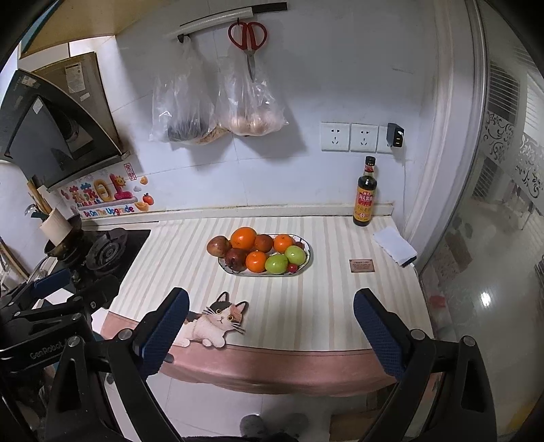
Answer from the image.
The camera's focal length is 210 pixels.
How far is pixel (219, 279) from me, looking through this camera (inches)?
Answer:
Approx. 23.6 in.
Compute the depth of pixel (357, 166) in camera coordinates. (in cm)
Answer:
Approx. 61.2 cm.
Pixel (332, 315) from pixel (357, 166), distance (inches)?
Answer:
Approx. 17.9 in.
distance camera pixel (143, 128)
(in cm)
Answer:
Approx. 56.7 cm.
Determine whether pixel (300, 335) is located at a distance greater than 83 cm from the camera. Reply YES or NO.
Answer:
NO.
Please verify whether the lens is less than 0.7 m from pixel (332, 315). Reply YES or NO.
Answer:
YES.
